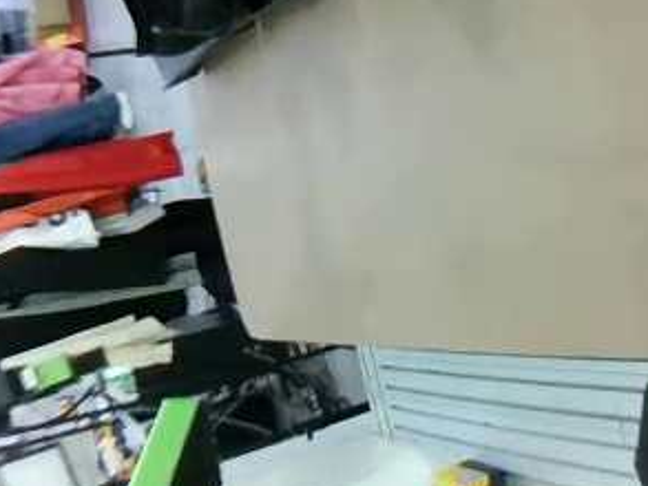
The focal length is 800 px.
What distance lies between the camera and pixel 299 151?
0.88 meters

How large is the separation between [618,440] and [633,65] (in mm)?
422

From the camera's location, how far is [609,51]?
457 millimetres

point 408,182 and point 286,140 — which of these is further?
point 286,140

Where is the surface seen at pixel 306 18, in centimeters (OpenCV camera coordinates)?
(-2.1, -22.8, 80.0)

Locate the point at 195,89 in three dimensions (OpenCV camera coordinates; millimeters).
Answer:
(-189, -221, 1149)

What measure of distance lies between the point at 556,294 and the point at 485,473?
0.43 meters

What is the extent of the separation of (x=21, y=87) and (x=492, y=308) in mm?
1767

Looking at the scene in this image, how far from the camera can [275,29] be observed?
869mm

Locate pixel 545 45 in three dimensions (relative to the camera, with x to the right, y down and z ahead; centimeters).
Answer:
(14.5, -13.0, 50.4)

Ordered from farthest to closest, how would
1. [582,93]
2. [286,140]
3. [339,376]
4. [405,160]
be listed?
[339,376] → [286,140] → [405,160] → [582,93]

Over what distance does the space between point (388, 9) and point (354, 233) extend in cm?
23.9

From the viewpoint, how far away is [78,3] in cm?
547.0

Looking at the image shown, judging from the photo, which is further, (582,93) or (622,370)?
(622,370)

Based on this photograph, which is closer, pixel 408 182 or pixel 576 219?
pixel 576 219

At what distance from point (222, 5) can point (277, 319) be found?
46.6 centimetres

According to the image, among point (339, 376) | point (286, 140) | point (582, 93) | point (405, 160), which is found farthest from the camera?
point (339, 376)

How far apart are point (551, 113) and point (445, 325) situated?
24.3cm

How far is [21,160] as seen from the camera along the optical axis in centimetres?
200.6

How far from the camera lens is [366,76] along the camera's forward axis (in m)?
0.72

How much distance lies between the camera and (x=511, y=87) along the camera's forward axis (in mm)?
547

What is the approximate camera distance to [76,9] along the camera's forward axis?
546.5 cm

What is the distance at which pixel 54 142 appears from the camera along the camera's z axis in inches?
81.83
